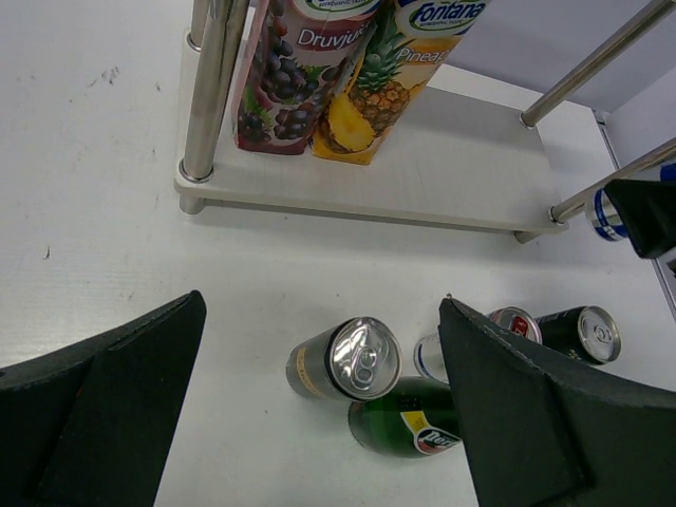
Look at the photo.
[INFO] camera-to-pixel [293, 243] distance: 46 centimeters
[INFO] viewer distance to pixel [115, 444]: 9 centimeters
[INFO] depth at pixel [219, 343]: 39 centimeters
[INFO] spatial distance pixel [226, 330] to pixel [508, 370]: 35 centimeters
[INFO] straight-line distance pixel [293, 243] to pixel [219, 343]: 14 centimeters
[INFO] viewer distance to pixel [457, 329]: 13 centimeters
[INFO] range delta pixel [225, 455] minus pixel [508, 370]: 27 centimeters
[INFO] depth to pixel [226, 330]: 40 centimeters
